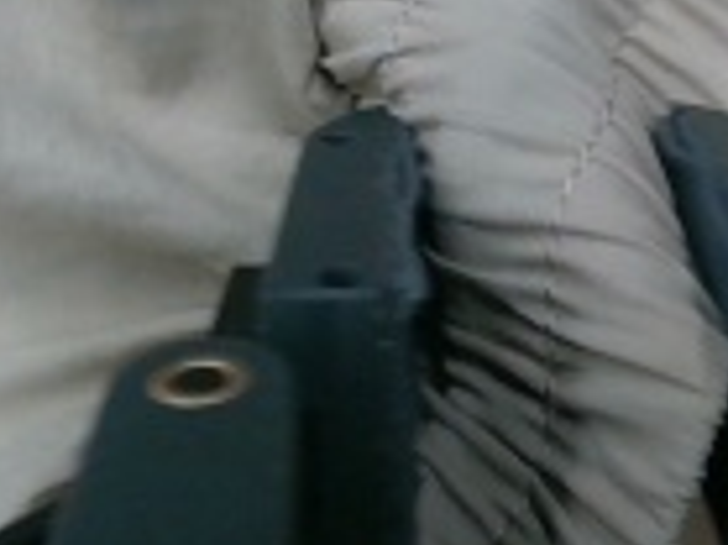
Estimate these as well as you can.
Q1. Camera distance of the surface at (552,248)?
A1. 10 centimeters

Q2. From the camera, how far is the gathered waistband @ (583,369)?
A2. 10 centimeters

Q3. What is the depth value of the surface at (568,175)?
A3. 10 centimeters

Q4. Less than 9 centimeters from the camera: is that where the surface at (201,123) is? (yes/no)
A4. No

